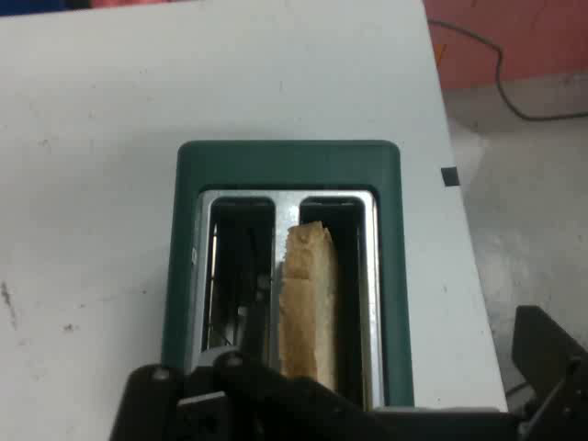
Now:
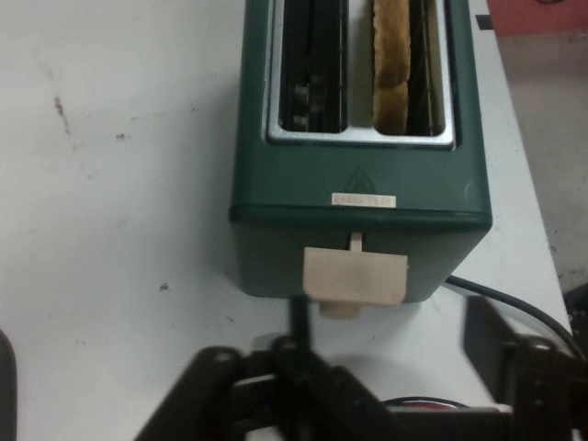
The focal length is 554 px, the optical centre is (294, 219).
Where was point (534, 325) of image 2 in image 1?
out of view
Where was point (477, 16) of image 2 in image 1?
[442, 170]
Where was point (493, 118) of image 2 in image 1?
[457, 292]
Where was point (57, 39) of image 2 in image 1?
[4, 213]
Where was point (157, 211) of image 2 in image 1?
[104, 416]
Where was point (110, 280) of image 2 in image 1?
out of view
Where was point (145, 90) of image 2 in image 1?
[94, 271]
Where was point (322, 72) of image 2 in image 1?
[263, 299]
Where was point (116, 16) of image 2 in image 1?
[65, 184]
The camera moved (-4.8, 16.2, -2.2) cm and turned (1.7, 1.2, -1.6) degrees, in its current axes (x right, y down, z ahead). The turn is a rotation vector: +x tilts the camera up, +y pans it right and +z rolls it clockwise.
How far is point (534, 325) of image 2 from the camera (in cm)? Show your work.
Same point in image 1: out of view, so can't triangulate
Depth by eye ≈ 40.5 cm
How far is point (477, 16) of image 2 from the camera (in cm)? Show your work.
Same point in image 1: (442, 170)
Lens distortion: small
Corrected for the turn = (442, 170) rotated by (-1.7, -1.2, 1.6) degrees = (430, 191)
Disparity in y = 191 - 16 = 175 px
Pixels from centre = 191 - 219 = -28 px
Depth = (focal length · move down - pixels from centre · move ahead) / disparity = (554 · 16.2 - (-28) · (-2.2)) / 175 = (8974.8 - 61.6) / 175 = 8913.2 / 175 = 50.9 cm
